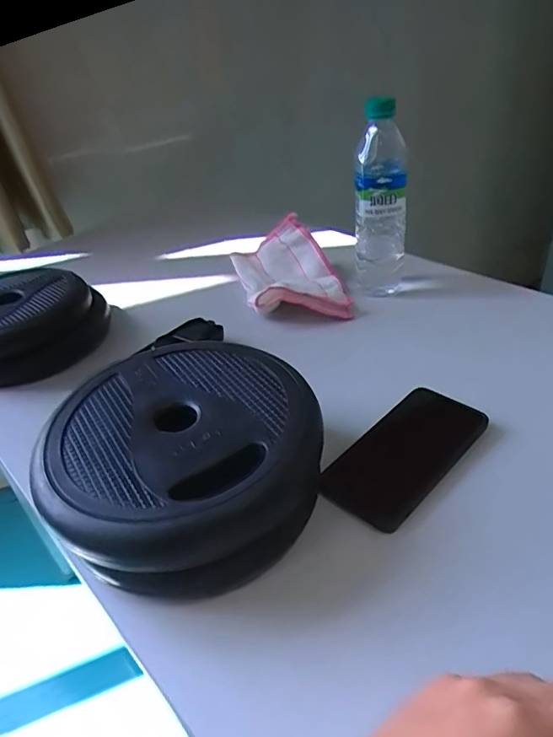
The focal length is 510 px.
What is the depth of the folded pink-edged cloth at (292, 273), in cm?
66.5
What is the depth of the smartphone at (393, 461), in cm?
42.7
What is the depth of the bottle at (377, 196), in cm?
60.8
